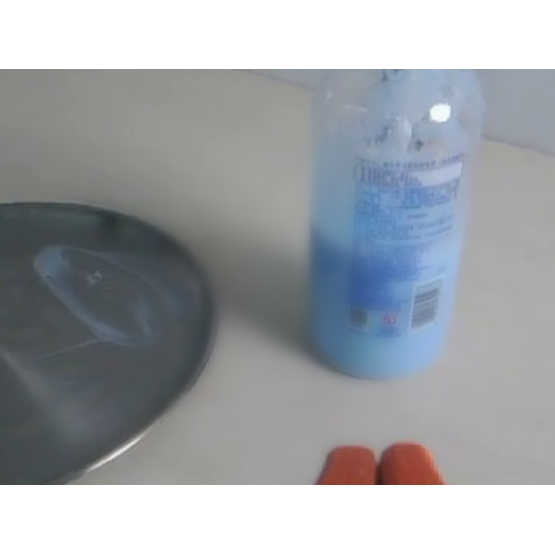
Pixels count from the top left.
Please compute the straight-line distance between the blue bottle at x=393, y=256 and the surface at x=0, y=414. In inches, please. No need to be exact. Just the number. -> 9
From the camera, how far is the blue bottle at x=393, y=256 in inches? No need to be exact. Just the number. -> 16
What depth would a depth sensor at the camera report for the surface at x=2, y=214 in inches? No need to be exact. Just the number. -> 23
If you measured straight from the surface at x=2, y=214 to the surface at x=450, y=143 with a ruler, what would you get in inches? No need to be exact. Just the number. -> 14
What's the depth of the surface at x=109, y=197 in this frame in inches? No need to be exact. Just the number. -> 24
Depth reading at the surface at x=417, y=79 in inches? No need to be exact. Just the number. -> 14
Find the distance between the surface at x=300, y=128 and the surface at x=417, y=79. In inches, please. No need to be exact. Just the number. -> 14
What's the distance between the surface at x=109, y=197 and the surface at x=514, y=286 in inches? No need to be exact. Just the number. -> 12
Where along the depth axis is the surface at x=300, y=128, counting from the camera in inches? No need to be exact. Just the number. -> 28
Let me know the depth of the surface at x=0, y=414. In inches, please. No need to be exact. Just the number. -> 18
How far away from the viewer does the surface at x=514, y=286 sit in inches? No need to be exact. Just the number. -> 21
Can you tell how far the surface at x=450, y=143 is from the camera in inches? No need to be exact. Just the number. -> 14
